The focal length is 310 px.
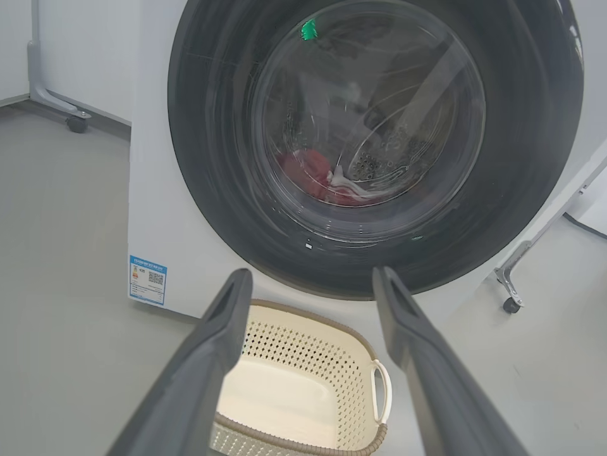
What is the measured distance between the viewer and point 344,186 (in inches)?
17.91

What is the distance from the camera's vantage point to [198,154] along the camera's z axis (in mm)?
363

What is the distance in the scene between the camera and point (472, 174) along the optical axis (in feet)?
1.242

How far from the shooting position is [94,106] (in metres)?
0.985

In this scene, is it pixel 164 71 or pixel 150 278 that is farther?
pixel 150 278

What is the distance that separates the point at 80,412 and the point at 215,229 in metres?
0.292

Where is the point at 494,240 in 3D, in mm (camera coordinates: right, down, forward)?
(239, 16, 379)

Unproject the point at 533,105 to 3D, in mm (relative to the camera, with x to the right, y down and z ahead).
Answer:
(236, -125, 310)

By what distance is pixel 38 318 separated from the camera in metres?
0.427

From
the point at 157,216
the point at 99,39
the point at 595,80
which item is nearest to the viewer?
the point at 595,80

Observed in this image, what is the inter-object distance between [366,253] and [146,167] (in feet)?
1.050

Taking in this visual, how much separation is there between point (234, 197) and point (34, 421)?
363 millimetres

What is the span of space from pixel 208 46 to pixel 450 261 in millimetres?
376

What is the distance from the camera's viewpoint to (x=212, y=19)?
296 millimetres

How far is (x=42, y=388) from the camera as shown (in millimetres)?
375

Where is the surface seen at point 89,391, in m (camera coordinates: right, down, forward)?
(-0.288, 0.220, 0.400)

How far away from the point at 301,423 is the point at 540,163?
19.18 inches

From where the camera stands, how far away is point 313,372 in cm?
54.0

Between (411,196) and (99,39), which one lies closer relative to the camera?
(411,196)

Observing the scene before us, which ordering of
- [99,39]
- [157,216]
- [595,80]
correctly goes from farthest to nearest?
[99,39], [157,216], [595,80]

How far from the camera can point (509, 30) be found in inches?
11.53

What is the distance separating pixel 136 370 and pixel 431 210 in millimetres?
484
